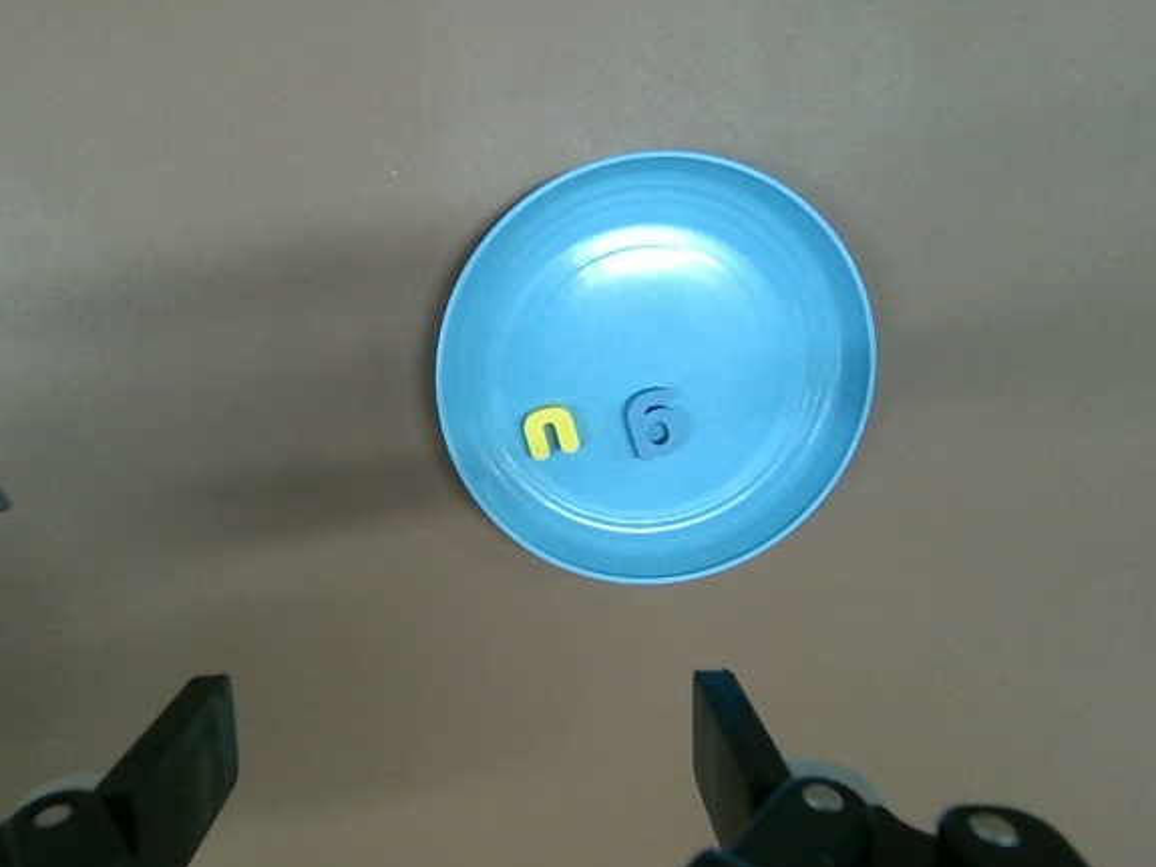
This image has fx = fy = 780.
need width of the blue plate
approximately 7.7 inches
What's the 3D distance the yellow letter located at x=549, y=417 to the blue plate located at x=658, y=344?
approximately 2.4 inches
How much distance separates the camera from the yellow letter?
approximately 14.4 inches
